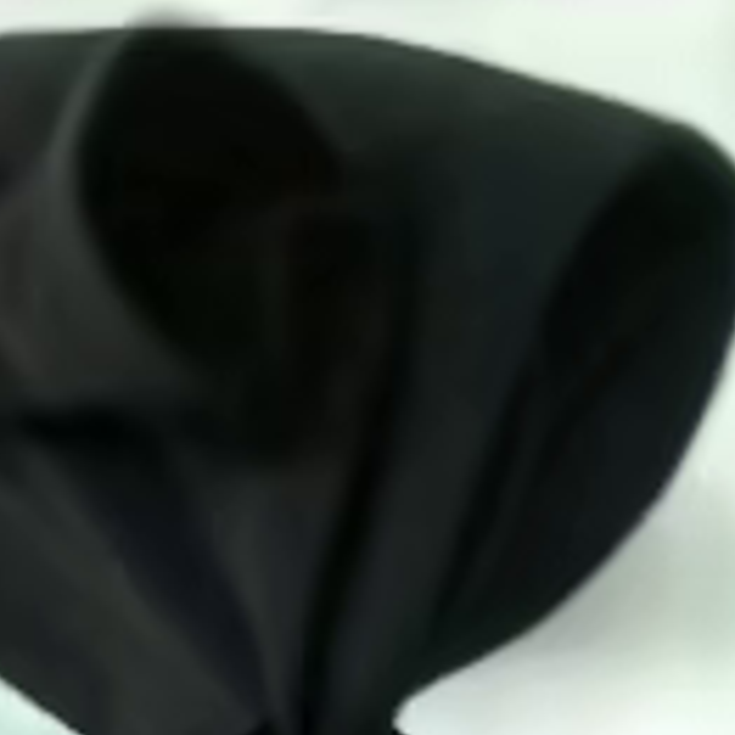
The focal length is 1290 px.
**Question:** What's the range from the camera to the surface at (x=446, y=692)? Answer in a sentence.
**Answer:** Looking through the camera, the surface at (x=446, y=692) is about 26.9 cm away.

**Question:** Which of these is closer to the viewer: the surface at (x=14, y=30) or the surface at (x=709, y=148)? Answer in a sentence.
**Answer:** The surface at (x=14, y=30) and the surface at (x=709, y=148) differ in depth, and the closer of them is the surface at (x=709, y=148).

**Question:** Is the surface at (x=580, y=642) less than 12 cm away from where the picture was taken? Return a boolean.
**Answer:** false

